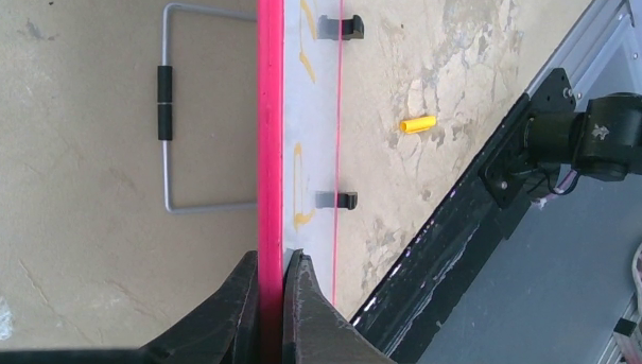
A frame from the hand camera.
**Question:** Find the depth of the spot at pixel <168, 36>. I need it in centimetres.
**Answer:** 32.4 cm

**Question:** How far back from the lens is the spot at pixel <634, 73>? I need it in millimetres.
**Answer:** 733 mm

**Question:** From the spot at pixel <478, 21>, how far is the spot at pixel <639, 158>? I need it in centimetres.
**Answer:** 21.6 cm

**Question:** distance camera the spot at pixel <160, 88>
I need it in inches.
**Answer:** 12.8 in

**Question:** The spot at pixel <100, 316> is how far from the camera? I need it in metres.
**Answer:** 0.321 m

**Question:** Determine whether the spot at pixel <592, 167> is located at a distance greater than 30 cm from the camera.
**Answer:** yes

